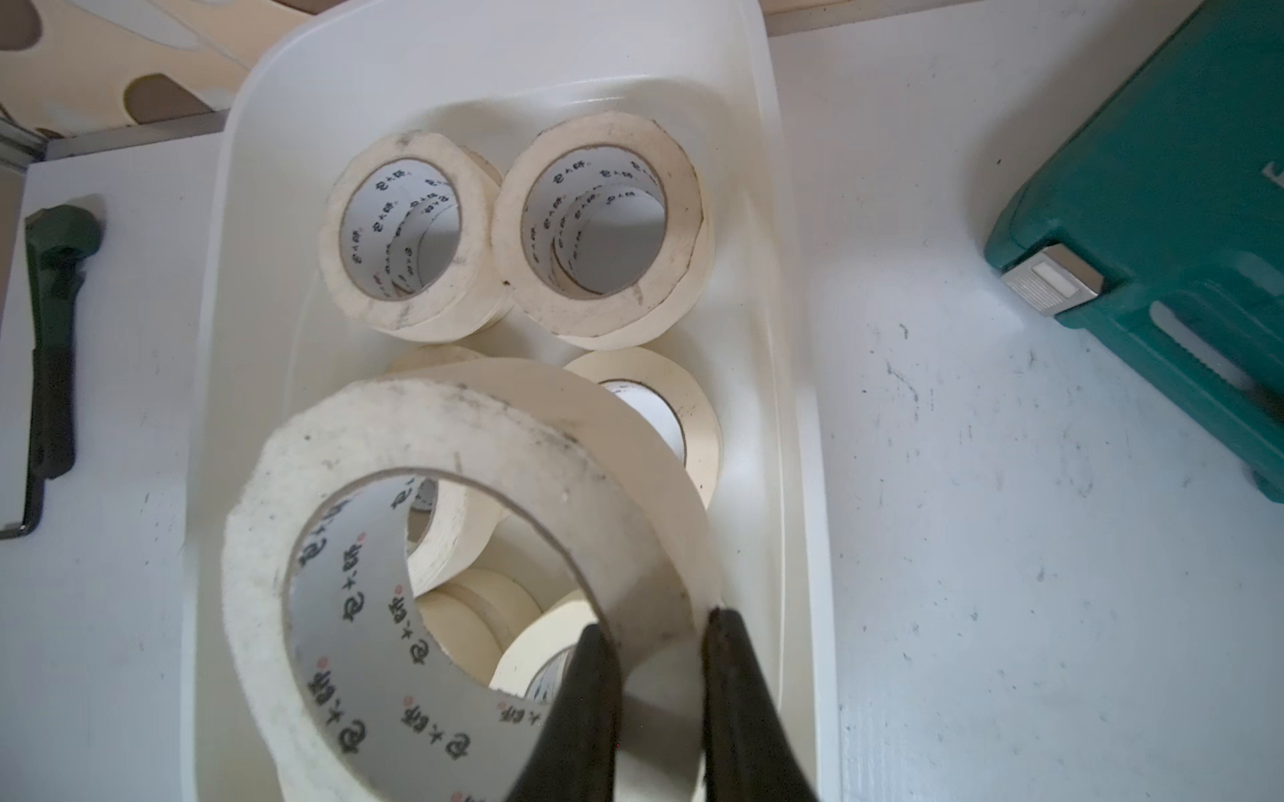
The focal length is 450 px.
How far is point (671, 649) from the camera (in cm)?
7.8
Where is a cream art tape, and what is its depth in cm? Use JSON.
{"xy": [604, 226], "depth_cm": 31.0}
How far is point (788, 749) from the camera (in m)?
0.062
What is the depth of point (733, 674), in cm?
7.5
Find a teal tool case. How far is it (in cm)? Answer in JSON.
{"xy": [1139, 235], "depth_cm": 20.9}
